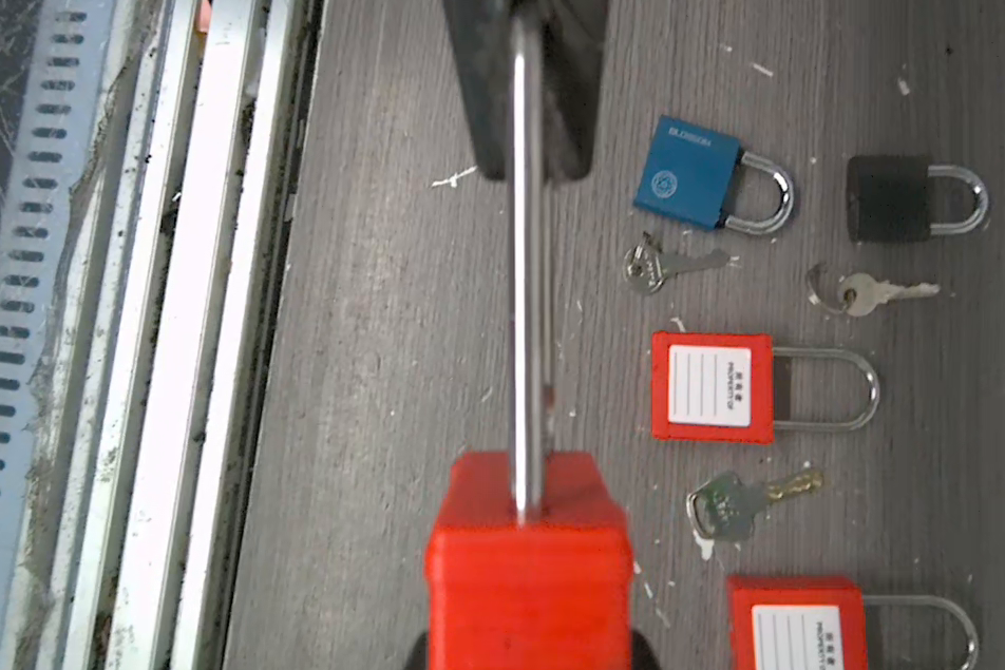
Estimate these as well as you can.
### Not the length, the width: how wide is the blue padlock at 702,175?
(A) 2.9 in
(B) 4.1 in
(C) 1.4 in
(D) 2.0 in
C

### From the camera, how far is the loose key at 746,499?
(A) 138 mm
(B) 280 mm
B

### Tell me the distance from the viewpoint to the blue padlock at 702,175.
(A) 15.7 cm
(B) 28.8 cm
B

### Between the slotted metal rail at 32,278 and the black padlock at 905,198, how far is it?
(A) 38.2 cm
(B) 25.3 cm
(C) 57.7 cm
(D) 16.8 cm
A

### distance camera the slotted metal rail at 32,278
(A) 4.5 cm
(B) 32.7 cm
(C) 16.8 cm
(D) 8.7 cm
B

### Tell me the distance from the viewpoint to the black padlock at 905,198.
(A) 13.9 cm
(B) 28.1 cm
B

